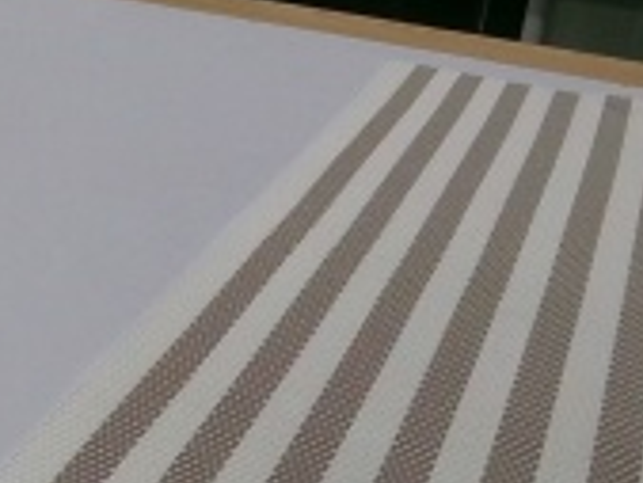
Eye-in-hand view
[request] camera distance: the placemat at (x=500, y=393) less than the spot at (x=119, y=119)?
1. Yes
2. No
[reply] 1
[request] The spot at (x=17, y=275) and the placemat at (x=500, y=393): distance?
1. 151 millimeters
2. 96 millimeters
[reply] 1
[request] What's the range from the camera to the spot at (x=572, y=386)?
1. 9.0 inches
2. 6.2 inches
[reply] 1
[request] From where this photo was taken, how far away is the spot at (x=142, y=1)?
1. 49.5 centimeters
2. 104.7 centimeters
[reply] 1
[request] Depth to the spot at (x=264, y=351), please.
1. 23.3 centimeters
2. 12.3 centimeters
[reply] 1
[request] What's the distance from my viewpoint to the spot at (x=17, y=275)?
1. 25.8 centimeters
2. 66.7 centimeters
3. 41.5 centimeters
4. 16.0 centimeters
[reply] 1
